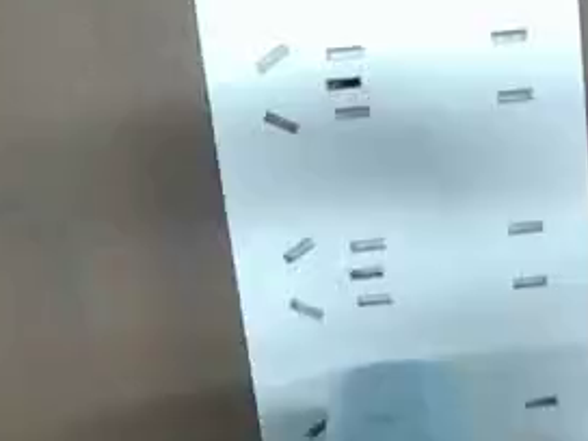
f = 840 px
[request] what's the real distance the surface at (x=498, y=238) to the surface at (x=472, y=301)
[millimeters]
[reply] 15
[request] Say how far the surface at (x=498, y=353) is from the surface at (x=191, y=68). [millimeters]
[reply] 97
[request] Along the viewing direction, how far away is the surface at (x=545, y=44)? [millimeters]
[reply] 173
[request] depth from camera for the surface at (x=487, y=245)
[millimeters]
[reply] 182
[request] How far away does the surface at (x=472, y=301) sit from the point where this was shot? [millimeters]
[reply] 184
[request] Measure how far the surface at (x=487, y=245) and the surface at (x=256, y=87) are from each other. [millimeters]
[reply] 61
